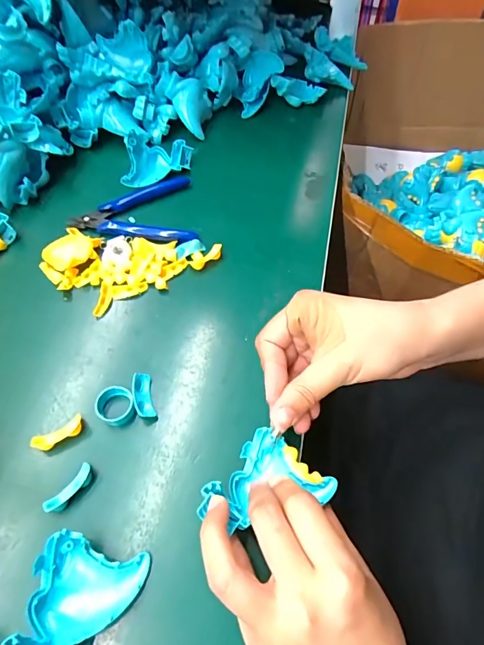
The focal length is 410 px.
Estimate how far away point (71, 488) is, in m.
0.255
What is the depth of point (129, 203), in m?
0.385
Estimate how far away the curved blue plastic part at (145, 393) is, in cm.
29.1
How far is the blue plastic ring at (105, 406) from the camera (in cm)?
28.6
